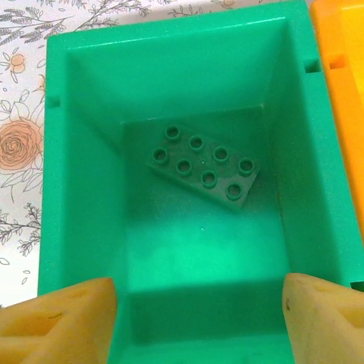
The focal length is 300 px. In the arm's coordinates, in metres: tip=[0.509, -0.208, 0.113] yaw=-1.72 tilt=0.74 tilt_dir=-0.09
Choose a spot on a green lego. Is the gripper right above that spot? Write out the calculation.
Green lego: at (202, 162)
Where the gripper would land: (207, 281)
Offset right in the picture ~ 0.000 m
Offset up in the picture ~ 0.069 m
Picture right, in the arm's axes = (cos(yaw), sin(yaw)) = (cos(-1.72), sin(-1.72)) = (-0.149, -0.989)
Picture up, in the arm's axes = (-sin(yaw), cos(yaw)) = (0.989, -0.149)
Move = offset right * picture right + offset up * picture up = 0.000 * (-0.149, -0.989) + 0.069 * (0.989, -0.149) = (0.068, -0.010) m
Goal = tip + move = (0.509, -0.208) + (0.068, -0.010) = (0.577, -0.218) m
Length of the move = sqrt(0.068**2 + (-0.010)**2) = 0.069 m
Lined up (within 0.02 m)? 0.069 >= 0.02, so no
